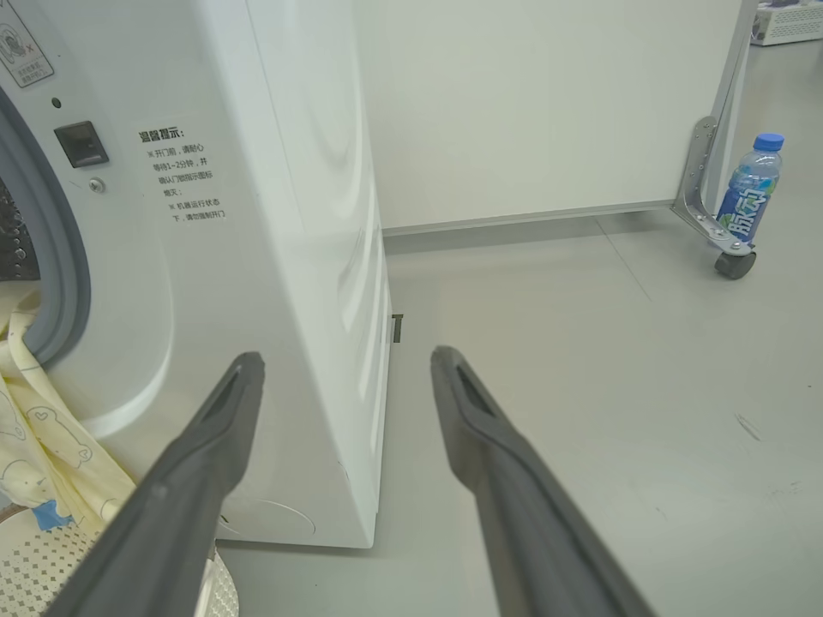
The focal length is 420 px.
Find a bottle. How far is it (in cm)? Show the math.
Location: (751, 185)
Endpoints: (731, 233), (774, 133)
Apparent span = √((774 − 731)² + (233 − 133)²) = 109 px
Physical span ≈ 17.6 cm
Depth = focal length × physical span / apparent span = 420 × 17.6 / 109 = 67.8 cm
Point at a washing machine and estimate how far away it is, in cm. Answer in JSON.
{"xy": [107, 148], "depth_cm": 22.2}
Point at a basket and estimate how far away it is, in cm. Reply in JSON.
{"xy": [24, 558], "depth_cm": 46.7}
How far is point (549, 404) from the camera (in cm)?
60.1
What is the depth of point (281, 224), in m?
0.238
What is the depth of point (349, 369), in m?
0.388
